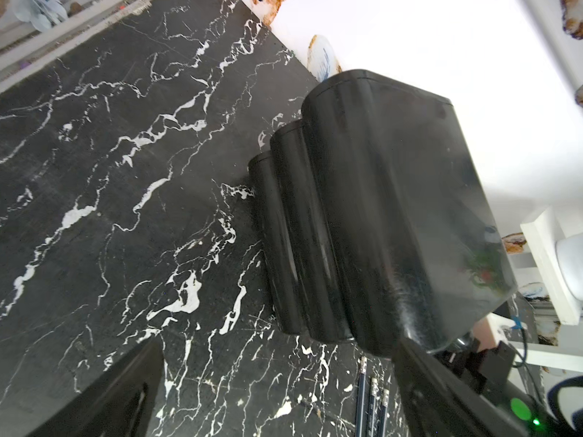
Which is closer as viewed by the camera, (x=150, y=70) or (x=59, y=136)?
(x=59, y=136)

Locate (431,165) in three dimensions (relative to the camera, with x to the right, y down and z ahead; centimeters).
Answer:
(11.3, -4.1, 20.3)

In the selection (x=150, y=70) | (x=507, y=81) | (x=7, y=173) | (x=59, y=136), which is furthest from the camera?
(x=507, y=81)

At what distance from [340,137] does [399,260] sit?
9.1cm

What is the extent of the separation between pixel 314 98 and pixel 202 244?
18.2 cm

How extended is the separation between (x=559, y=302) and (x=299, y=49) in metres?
0.572

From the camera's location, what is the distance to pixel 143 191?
0.249 meters

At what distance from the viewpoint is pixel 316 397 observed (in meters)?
0.298

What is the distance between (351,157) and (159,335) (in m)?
0.227

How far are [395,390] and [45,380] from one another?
0.405 metres

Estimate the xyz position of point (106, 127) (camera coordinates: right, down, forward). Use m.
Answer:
(-0.193, -0.089, 0.244)

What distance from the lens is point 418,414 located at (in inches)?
3.49

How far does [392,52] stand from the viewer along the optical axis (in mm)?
411

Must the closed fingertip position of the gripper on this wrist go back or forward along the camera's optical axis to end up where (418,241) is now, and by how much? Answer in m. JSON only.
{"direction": "forward", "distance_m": 0.074}

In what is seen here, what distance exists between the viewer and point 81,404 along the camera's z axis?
61 mm

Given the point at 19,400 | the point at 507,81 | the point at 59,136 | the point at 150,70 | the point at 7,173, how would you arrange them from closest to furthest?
the point at 19,400, the point at 7,173, the point at 59,136, the point at 150,70, the point at 507,81

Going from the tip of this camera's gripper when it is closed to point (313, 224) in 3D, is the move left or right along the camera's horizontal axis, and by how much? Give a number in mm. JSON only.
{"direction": "right", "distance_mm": 24}

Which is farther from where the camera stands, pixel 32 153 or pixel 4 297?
pixel 32 153

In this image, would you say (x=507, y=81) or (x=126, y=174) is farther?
(x=507, y=81)

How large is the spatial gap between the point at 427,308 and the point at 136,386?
0.517 ft

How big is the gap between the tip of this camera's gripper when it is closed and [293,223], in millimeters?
145

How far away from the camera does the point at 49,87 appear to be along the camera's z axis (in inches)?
8.86

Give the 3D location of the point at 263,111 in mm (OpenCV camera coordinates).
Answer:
(-43, -152, 367)

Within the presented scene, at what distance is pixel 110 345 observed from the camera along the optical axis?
0.206m

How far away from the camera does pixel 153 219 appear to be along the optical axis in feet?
0.812

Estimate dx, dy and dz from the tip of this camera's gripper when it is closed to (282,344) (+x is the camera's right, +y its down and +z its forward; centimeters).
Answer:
(-0.7, 9.0, 19.6)

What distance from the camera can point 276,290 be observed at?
269 millimetres
